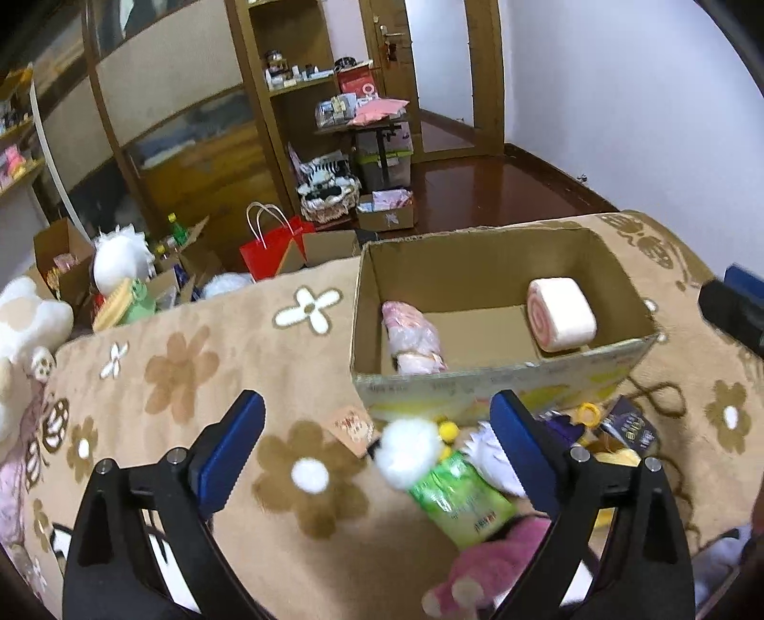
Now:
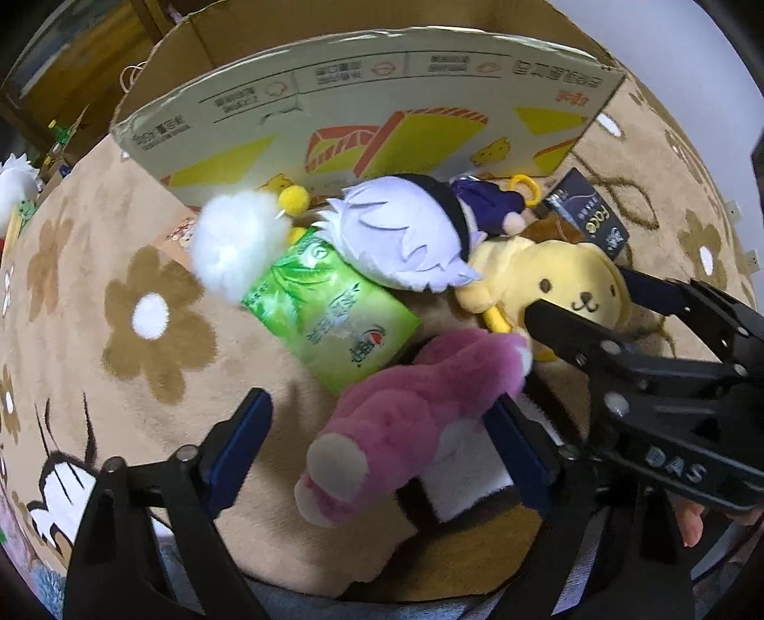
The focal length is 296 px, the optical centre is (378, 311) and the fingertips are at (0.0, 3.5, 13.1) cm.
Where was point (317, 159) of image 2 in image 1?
[469, 409]
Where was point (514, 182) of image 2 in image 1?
[581, 410]
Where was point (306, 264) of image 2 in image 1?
[454, 474]
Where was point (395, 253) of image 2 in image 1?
[510, 475]
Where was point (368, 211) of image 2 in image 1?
[497, 451]
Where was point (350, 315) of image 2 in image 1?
[477, 505]
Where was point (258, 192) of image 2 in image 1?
[425, 421]
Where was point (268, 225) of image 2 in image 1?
[433, 447]
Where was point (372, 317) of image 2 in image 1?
[489, 506]
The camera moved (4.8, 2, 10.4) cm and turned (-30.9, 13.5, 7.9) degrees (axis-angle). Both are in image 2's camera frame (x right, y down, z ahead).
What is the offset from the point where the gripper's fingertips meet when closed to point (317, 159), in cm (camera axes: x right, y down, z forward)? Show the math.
Same point in image 1: (469, 409)
Lens distortion: too large to triangulate
Estimated depth ~ 12.6 cm
Right of the camera ~ -2.9 cm
Down from the camera ~ -7.3 cm
From the fingertips = (right, down, depth) - fingertips = (-2.9, -7.3, 12.6) - (0.0, 3.5, 13.1) = (-2.9, -10.8, -0.5) cm
Would closing now pinch that exact spot? no
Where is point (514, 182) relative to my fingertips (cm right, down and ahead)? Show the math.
Same point in image 1: (581, 410)
Lens distortion: too large to triangulate
Estimated depth ~ 17.0 cm
Right of the camera ~ 9.1 cm
Down from the camera ~ -8.7 cm
From the fingertips = (right, down, depth) - fingertips = (9.1, -8.7, 17.0) - (0.0, 3.5, 13.1) = (9.1, -12.2, 3.9) cm
Would closing now pinch that exact spot? no
